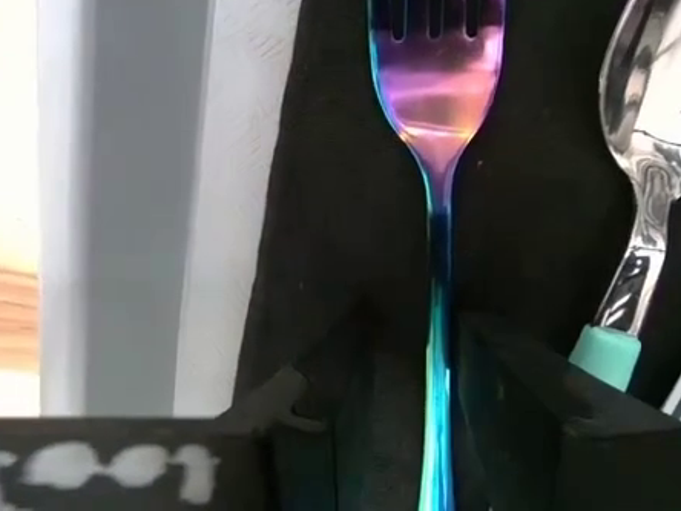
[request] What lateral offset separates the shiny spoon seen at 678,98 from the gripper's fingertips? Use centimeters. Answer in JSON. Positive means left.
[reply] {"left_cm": -4.4}
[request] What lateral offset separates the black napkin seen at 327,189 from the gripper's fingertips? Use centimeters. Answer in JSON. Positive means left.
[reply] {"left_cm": 2.0}
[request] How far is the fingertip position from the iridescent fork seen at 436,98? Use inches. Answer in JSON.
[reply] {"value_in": 1.9}
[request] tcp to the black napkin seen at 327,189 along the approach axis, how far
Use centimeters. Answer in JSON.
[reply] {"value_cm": 0.5}
